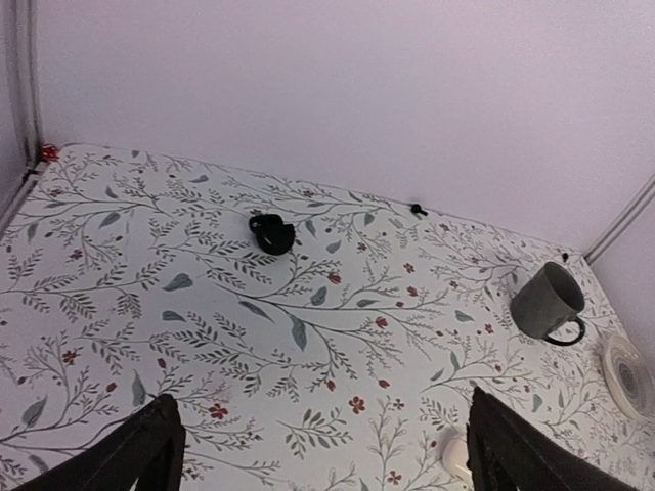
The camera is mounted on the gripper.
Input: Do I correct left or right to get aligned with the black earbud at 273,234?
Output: Left
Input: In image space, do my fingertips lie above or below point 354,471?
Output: Above
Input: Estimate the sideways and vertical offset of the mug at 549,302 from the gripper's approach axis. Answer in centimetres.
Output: Right by 30.4 centimetres / down by 16.1 centimetres
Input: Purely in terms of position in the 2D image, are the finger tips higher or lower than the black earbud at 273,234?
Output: Lower
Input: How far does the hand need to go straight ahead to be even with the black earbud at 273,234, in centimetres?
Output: About 29.0 centimetres
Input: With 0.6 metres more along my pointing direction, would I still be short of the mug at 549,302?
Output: No
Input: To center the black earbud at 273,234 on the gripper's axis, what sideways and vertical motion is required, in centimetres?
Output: Left by 5.8 centimetres / down by 7.3 centimetres
